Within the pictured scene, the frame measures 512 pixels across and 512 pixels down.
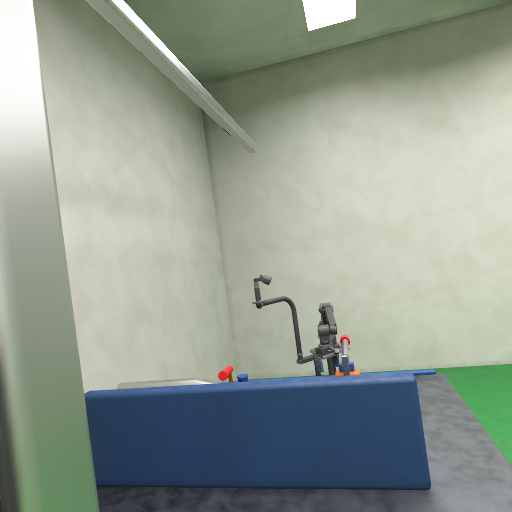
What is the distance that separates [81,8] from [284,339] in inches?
155.51

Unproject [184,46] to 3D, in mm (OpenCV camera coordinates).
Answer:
(-792, -2320, 4243)

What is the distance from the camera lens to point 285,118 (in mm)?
4868

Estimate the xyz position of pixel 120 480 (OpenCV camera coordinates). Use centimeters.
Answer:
(-45.5, 75.4, 128.8)

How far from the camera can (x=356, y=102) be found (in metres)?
4.657

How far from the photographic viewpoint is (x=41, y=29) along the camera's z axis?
239.3 cm

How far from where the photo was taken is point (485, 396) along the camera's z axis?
3571 millimetres

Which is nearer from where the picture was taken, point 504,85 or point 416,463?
point 416,463

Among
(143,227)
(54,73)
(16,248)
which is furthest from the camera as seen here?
(143,227)

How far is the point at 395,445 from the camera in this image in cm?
107.4

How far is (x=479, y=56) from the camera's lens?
4.327m

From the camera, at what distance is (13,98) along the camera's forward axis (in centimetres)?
24.1

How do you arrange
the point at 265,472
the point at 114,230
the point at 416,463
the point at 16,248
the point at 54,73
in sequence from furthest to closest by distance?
the point at 114,230, the point at 54,73, the point at 265,472, the point at 416,463, the point at 16,248

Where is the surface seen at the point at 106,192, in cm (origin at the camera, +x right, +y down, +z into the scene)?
(-110.1, -46.8, 282.1)

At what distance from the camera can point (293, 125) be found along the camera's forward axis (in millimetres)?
4845

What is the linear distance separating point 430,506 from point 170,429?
0.776m

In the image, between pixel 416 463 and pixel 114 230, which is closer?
pixel 416 463

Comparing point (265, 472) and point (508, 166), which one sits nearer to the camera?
point (265, 472)

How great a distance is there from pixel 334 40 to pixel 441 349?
3.855 metres

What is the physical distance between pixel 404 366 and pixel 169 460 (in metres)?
3.989

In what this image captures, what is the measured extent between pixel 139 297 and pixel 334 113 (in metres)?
3.274

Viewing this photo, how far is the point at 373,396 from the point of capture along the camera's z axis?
1086mm

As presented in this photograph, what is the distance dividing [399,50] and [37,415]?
5309 millimetres
